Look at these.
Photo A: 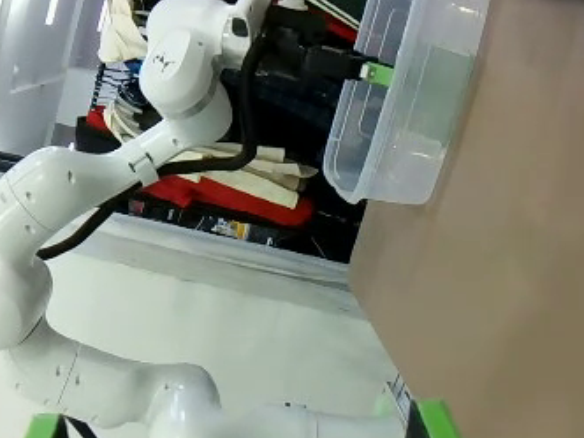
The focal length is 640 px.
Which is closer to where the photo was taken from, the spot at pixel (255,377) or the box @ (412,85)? It's the box @ (412,85).
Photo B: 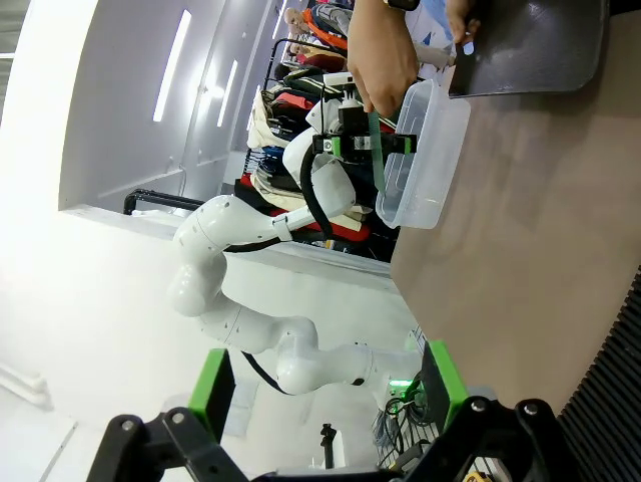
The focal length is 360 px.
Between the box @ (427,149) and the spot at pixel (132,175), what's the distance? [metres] They're about 2.89 m apart.
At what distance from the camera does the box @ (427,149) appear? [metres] 0.68 m.
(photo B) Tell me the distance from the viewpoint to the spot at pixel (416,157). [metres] It's about 0.68 m away.
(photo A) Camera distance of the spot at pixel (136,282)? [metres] 1.92 m or so.
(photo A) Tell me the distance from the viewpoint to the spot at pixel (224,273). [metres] 2.06 m, roughly.
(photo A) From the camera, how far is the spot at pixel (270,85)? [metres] That's 1.90 m.
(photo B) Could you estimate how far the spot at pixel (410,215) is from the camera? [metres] That's 0.73 m.
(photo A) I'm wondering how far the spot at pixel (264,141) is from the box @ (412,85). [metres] Somewhere around 1.36 m.
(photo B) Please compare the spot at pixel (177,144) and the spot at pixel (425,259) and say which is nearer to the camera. Closer: the spot at pixel (425,259)
